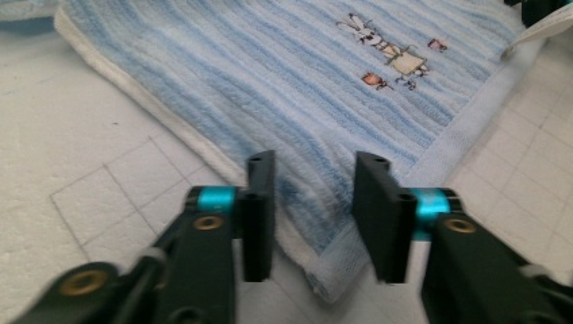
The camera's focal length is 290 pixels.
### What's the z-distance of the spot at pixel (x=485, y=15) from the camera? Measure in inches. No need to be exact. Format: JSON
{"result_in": 8}

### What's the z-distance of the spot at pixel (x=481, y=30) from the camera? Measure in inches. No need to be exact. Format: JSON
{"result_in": 8}

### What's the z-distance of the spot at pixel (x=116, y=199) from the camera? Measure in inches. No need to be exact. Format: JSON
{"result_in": 4}

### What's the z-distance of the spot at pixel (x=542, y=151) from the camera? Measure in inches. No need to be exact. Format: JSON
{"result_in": 6}

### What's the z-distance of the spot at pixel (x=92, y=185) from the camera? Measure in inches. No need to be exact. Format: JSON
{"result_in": 4}

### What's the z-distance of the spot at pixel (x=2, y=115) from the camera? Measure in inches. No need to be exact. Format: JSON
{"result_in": 5}

